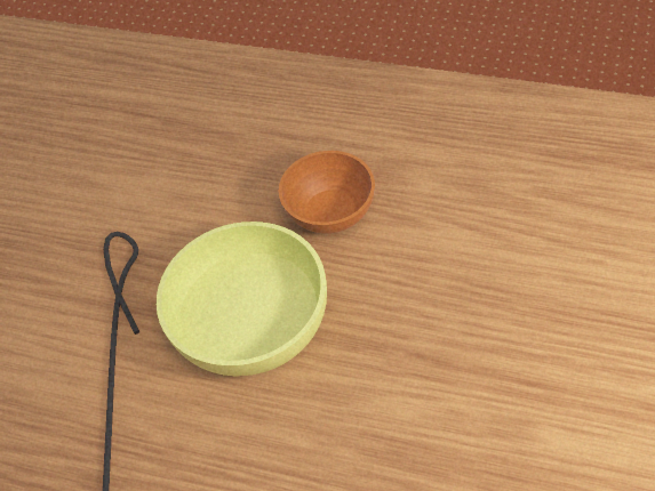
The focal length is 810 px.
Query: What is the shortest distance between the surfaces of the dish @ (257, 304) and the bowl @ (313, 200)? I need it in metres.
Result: 0.013 metres
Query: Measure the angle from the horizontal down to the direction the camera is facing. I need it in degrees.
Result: 53°
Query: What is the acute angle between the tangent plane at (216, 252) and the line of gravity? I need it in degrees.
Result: 19°
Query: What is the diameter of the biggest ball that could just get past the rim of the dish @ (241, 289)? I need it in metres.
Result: 0.130 metres
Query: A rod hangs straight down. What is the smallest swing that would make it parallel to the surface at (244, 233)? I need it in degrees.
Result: 5°
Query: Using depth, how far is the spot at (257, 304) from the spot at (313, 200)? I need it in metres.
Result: 0.119 metres
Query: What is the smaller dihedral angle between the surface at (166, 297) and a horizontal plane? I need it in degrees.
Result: 82°
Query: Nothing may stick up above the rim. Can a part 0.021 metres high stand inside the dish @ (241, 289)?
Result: yes
